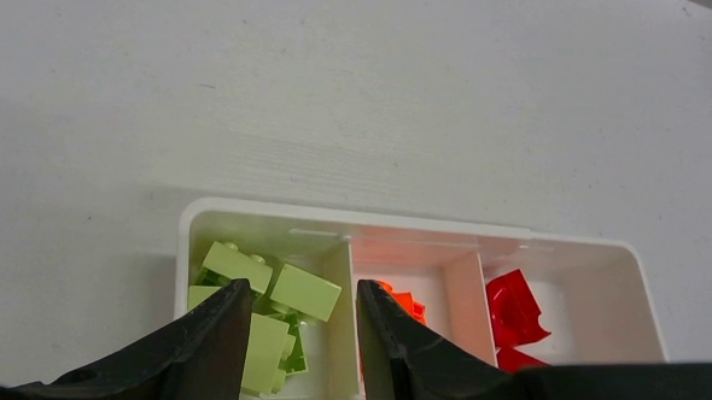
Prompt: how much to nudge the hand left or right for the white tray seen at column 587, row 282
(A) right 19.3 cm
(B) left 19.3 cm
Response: A

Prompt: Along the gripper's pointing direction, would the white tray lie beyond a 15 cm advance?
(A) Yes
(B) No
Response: B

